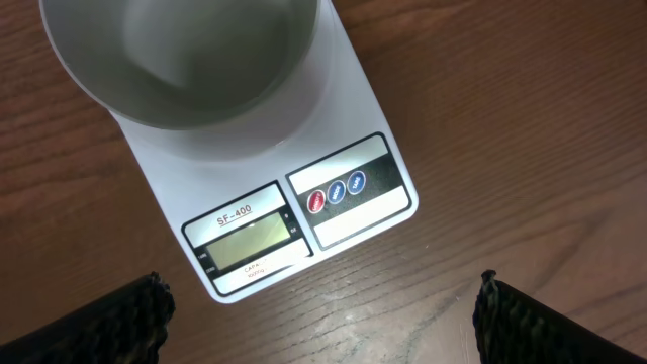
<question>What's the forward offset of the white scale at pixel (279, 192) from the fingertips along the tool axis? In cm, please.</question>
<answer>Estimated 11.3 centimeters.</answer>
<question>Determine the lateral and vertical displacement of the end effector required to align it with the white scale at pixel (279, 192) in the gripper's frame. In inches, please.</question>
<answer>You'd move 1.1 inches left and 1.0 inches down.</answer>
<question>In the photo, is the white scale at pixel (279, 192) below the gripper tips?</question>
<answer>No.</answer>
